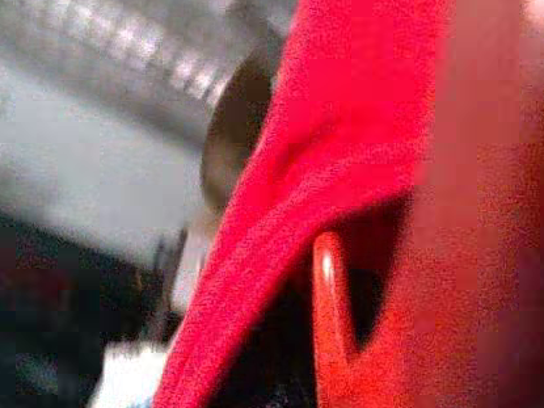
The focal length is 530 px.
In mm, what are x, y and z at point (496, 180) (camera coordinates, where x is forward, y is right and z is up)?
(87, 37, 4)

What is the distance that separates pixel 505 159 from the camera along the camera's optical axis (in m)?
0.09

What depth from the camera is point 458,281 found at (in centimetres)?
8.3

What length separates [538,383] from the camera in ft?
0.20

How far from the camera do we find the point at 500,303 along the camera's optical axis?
6.4 cm

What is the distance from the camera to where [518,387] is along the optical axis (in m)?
0.06

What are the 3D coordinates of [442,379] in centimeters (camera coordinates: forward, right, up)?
(6.7, 2.2, -2.3)

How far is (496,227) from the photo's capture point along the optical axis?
7.8 centimetres

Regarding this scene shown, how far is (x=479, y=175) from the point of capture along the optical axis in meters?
0.09

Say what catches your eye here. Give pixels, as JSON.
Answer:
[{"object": "red hanger", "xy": [340, 315]}]

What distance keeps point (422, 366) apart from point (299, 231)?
2.7cm

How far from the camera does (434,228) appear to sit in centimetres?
8.3
